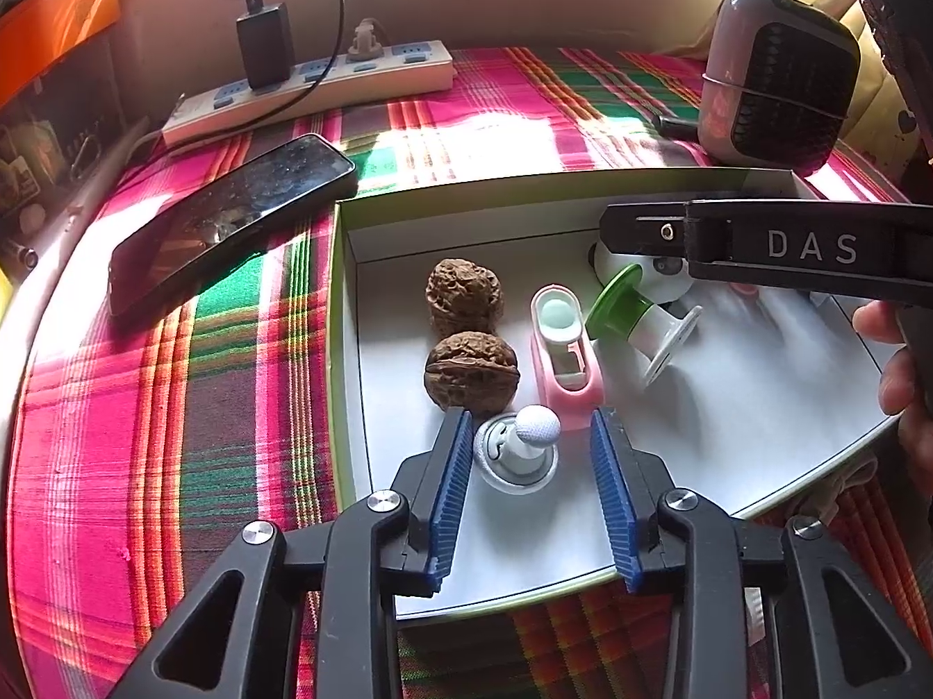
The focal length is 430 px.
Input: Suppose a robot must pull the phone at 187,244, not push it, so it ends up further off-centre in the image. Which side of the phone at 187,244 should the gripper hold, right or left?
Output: left
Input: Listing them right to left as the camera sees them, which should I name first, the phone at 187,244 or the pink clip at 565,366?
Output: the pink clip
